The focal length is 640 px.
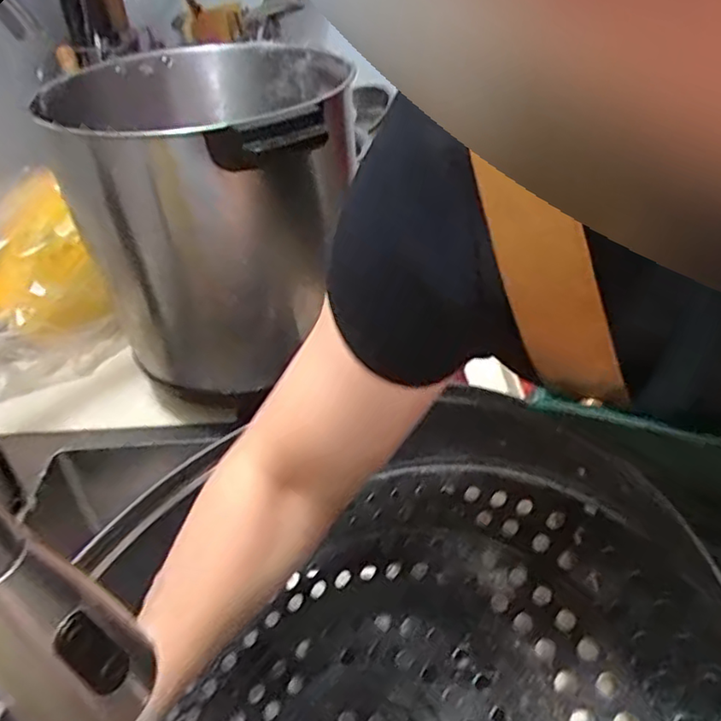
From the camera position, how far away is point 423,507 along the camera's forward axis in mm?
533

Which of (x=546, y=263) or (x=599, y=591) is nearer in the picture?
(x=546, y=263)

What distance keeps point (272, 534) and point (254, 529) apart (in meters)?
0.011

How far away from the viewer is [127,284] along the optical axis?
1.899 ft

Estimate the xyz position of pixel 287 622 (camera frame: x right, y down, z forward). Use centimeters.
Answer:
(-5.9, 21.0, 51.0)

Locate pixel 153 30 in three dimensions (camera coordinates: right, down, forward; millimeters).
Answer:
(-335, -533, 1028)

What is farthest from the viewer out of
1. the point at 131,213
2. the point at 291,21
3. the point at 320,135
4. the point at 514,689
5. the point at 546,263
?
the point at 291,21

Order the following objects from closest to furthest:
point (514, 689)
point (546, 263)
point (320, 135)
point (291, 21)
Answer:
1. point (546, 263)
2. point (514, 689)
3. point (320, 135)
4. point (291, 21)

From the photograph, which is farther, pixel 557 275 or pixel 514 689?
pixel 514 689

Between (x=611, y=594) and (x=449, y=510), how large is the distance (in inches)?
5.68

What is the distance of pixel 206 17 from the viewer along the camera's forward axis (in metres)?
0.987

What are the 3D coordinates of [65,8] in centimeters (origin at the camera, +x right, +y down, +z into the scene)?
(-38.1, -45.3, 82.1)

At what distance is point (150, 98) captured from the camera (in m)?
0.567

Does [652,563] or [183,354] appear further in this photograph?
[183,354]

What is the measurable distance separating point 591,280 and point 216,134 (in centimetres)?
29.5

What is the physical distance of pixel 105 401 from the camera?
70.8 cm

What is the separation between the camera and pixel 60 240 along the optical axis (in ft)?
2.160

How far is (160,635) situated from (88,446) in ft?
0.936

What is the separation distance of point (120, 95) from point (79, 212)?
123mm

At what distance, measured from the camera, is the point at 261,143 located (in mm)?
411

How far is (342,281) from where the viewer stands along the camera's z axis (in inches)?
11.49

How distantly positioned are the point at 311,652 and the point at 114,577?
7.20 inches

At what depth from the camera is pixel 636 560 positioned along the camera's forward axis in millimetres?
410
